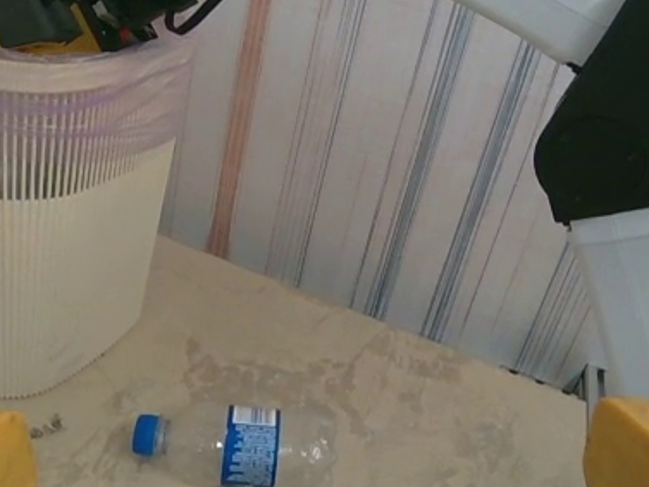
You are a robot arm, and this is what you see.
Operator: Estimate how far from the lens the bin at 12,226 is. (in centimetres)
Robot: The estimated depth of the bin at 12,226 from the camera is 48.5cm.
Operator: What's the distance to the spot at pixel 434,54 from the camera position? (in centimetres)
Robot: The spot at pixel 434,54 is at a depth of 70.8cm.
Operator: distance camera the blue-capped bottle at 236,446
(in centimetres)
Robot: Looking through the camera, the blue-capped bottle at 236,446 is about 51.6cm away.
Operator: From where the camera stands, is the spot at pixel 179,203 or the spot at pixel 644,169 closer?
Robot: Of the spot at pixel 644,169 and the spot at pixel 179,203, the one nearer the lens is the spot at pixel 644,169.
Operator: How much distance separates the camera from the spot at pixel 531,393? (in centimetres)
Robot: The distance between the lens and the spot at pixel 531,393 is 72.6cm.
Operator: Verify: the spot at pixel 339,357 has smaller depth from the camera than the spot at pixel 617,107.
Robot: no
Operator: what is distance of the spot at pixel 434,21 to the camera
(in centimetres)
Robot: In this image, the depth of the spot at pixel 434,21 is roughly 69.3cm.
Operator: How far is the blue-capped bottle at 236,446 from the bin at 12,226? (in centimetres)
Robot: The bin at 12,226 lies at a distance from the blue-capped bottle at 236,446 of about 23.4cm.
